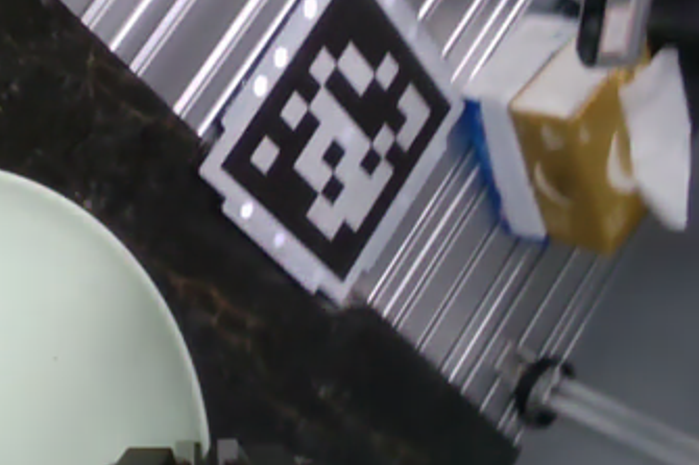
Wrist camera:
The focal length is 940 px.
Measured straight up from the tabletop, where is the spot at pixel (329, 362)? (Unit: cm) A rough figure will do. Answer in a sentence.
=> Its height is 0 cm.
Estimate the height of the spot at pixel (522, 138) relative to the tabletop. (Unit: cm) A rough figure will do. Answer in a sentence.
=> Its height is 5 cm.
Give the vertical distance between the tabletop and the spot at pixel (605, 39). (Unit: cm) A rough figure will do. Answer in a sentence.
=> It's 18 cm up.
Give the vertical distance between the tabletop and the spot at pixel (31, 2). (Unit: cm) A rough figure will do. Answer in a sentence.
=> Its height is 0 cm.
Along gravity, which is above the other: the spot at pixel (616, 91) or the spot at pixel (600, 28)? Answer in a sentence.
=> The spot at pixel (600, 28) is higher.
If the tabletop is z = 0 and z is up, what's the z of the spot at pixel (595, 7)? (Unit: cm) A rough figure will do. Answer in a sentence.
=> It's 17 cm up.
